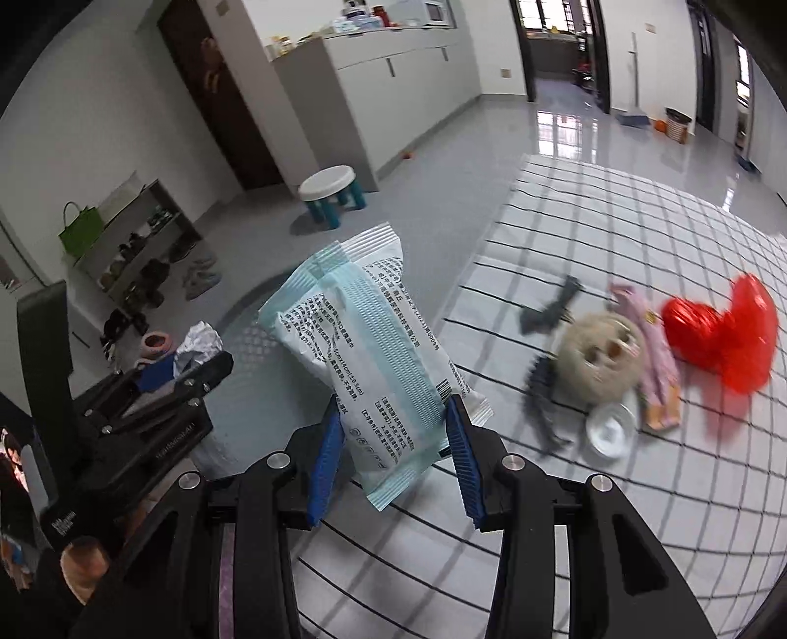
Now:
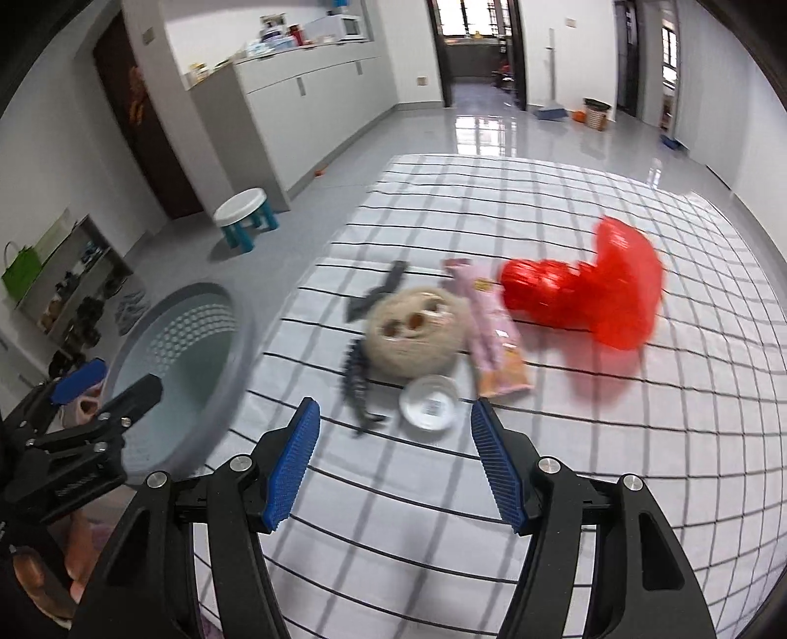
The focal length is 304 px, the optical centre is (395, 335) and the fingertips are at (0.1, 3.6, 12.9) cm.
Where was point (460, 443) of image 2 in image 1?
[627, 470]
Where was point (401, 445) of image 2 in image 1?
[580, 469]
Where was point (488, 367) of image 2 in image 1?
[656, 400]
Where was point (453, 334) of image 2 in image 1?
[639, 366]
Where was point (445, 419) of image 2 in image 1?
[618, 446]
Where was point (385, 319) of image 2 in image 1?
[585, 343]
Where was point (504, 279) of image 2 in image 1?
[667, 314]
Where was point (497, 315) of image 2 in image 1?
[663, 350]
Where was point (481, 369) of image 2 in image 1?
[649, 401]
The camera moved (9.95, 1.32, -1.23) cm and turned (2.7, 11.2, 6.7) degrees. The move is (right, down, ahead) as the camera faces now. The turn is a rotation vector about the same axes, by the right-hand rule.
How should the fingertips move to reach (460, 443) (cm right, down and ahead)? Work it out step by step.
In image 1: (627, 470)
Lens distortion: too large to triangulate
Depth ~ 18.8 cm
Right of the camera ~ 4.3 cm
Down from the camera ~ 7.1 cm
From the fingertips = (right, down, depth) - fingertips = (4.3, 7.1, 18.8) - (0.1, 3.6, 12.9) = (4.2, 3.5, 5.9) cm
Would the fingertips close on that exact spot? no
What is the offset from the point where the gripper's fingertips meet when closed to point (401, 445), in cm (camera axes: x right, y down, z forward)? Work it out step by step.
In image 1: (580, 469)
Lens distortion: too large to triangulate
Depth ~ 19.4 cm
Right of the camera ~ 0.4 cm
Down from the camera ~ 7.4 cm
From the fingertips = (right, down, depth) - fingertips = (0.4, 7.4, 19.4) - (0.1, 3.6, 12.9) = (0.3, 3.8, 6.5) cm
Would the fingertips close on that exact spot? no
